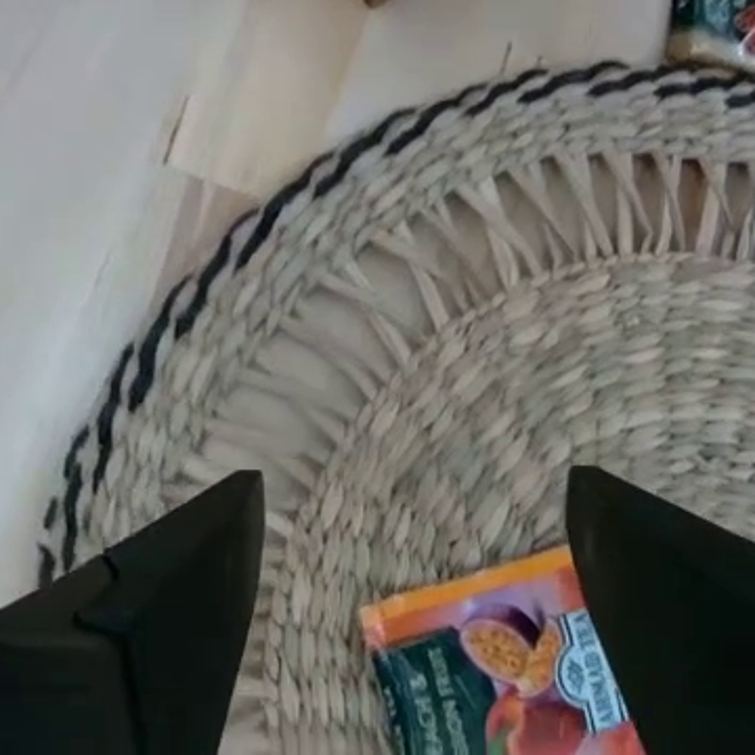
Operator: What horizontal-and-vertical displacement aligns the gripper with the red-orange sachet at pixel [506, 676] (centimeters)? No need to be exact. Answer in JSON. Use signs: + is right and up.
Robot: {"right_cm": 3, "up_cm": -8}
Operator: How much farther forward along the gripper's pointing direction is the red-orange sachet at pixel [506, 676] than the fingertips (centimeters)? No need to be exact. Answer in JSON.
Robot: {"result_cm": 5}
